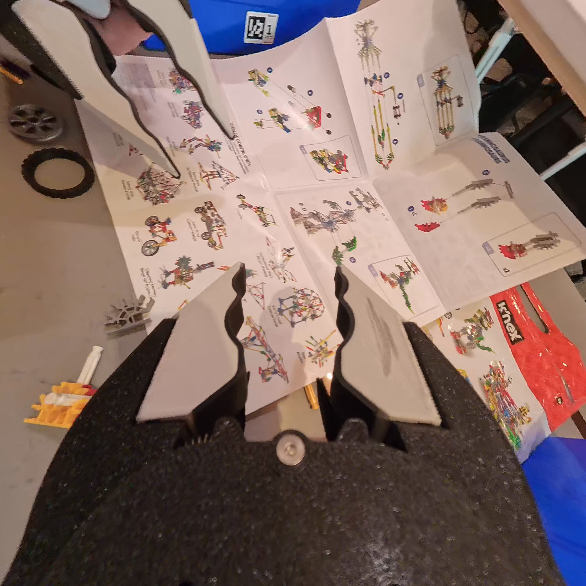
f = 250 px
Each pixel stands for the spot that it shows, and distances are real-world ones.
The vector from the point at (315, 379) to the point at (527, 217) has a length of 274 mm.
distance from the point at (158, 135) to the point at (98, 398) is roughly 259 mm
The distance from the camera to the point at (55, 484) is 49 mm.
The photo places the point at (527, 217) at a depth of 254 mm.
